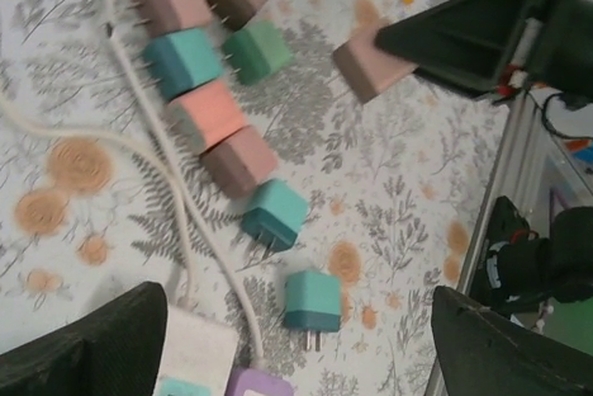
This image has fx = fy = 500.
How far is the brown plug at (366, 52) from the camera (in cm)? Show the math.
Real span ≈ 4.2 cm
Endpoints: (353, 33), (389, 85)
Span in the image = √((389 - 353)² + (85 - 33)²) = 63 px
Depth = focal length × real span / span in the image = 500 × 4.2 / 63 = 33.3 cm
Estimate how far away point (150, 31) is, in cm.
37.0
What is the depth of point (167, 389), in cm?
30.4
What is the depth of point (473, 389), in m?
0.111
